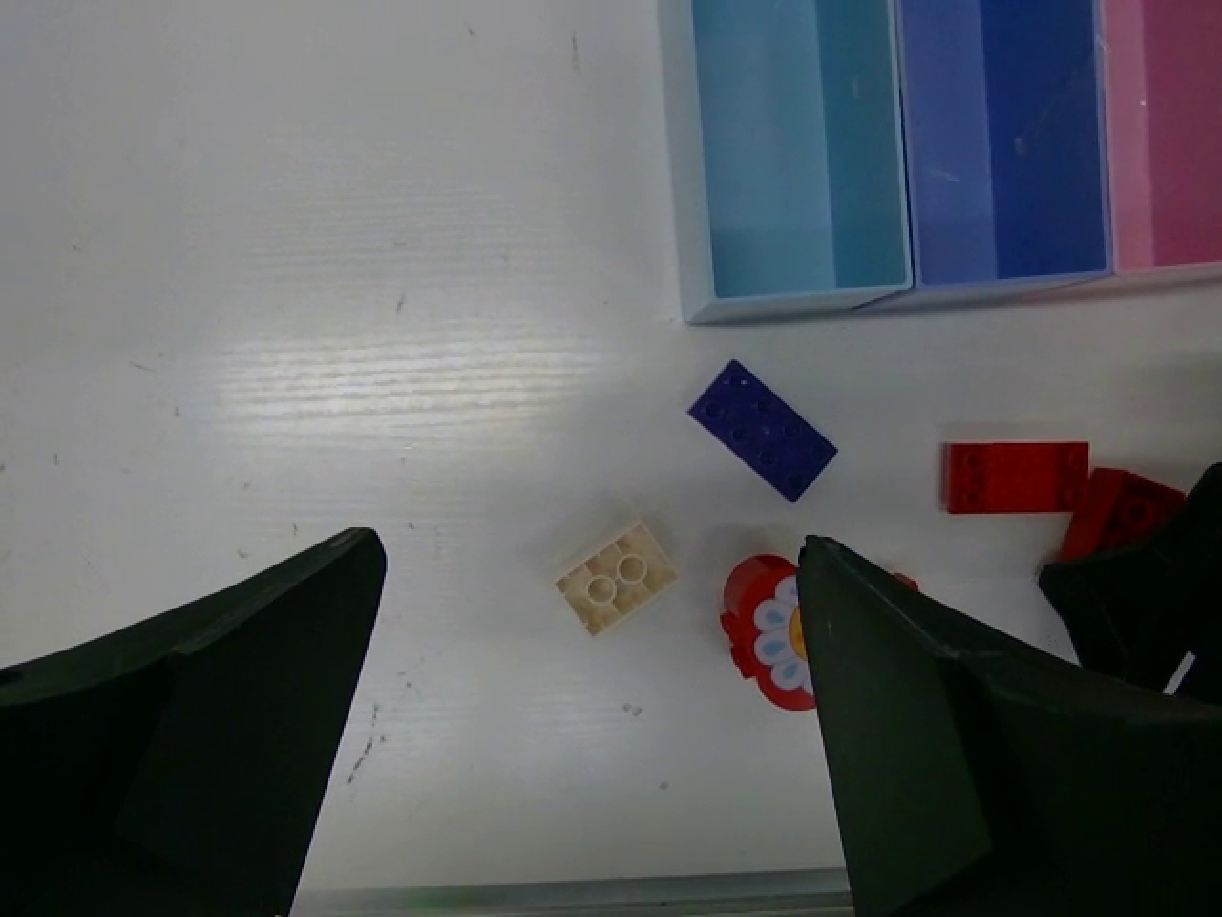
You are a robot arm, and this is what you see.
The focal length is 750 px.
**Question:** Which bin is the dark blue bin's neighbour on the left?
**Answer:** The light blue bin is next to it on the left.

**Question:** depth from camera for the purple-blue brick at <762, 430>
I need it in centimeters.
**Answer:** 33.2 centimetres

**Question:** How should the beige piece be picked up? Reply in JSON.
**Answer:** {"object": "beige toy brick", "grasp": "pinch two opposite sides", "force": "gentle but firm"}

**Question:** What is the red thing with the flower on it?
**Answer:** It is a rounded red toy block decorated with a white-petalled flower.

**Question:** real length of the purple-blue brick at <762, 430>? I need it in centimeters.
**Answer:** 6.2 centimetres

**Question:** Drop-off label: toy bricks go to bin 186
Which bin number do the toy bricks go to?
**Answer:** Bin 186

